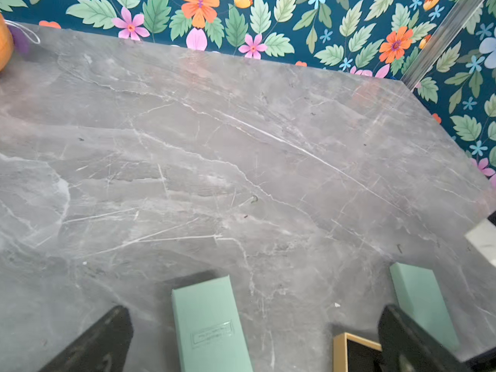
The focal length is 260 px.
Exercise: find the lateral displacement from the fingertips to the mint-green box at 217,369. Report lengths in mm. left 32mm
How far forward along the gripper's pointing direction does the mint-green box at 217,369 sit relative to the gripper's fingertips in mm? 47mm
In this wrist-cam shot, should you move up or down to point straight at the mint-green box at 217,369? down
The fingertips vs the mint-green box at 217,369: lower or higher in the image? higher
